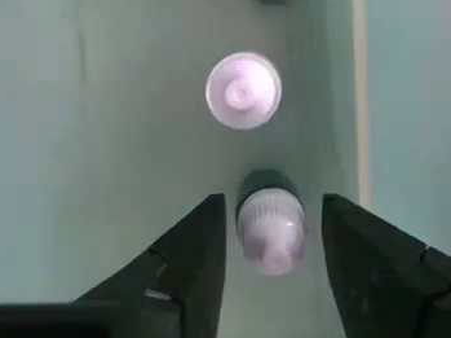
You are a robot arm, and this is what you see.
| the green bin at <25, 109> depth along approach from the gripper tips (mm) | 32 |
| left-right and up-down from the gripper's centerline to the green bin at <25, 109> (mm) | left by 79 / up by 19 |
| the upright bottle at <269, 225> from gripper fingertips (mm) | 15 |
